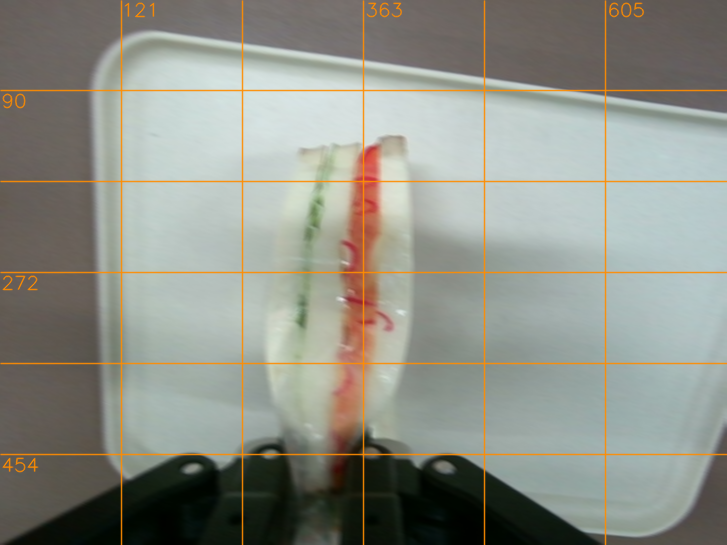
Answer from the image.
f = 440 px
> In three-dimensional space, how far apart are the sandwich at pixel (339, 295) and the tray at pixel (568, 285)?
17.3 cm
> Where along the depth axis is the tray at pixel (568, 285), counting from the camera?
25.7 cm
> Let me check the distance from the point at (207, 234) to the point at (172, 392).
10.4 cm
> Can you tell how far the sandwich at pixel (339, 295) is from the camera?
13.9 cm
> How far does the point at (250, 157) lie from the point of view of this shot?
23.7 cm
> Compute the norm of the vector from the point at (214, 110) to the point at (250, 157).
3.0 cm
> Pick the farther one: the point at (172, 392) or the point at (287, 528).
the point at (172, 392)
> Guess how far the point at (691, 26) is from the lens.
22.2 cm
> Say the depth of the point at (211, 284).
25.6 cm
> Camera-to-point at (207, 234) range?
24.8 cm
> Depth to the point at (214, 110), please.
23.0 cm
